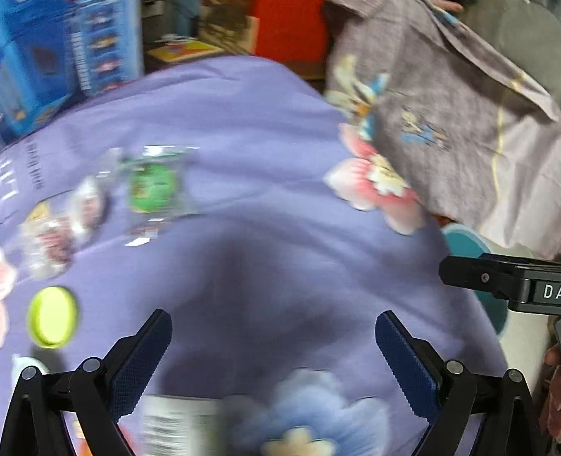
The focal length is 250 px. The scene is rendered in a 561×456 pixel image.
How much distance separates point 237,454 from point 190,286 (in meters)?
0.142

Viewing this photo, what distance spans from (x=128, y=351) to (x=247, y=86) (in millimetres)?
374

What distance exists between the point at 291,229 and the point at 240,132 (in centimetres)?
14.4

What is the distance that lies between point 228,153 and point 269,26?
346 mm

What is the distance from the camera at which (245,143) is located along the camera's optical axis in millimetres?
290

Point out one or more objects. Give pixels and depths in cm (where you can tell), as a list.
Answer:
- green label (153, 186): 20.5 cm
- lime green lid (51, 315)
- red panel (291, 13)
- barcode (181, 442): 9.3 cm
- purple flowered cloth (246, 189): 25.8 cm

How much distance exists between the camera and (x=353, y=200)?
273mm

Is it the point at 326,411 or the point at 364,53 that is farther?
the point at 364,53

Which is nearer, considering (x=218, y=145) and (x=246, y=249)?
(x=246, y=249)

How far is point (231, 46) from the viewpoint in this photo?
475mm

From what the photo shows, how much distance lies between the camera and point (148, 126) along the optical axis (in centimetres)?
27.7

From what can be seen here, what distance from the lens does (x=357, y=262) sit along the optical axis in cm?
23.5

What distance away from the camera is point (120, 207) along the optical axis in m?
0.219

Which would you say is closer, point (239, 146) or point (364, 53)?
point (239, 146)

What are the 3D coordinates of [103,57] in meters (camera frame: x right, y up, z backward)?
(-0.243, 0.246, -0.229)

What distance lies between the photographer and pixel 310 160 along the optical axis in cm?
28.8

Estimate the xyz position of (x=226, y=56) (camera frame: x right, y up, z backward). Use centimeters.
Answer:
(-8.5, 28.3, -34.1)

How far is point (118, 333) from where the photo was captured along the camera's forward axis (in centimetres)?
15.9
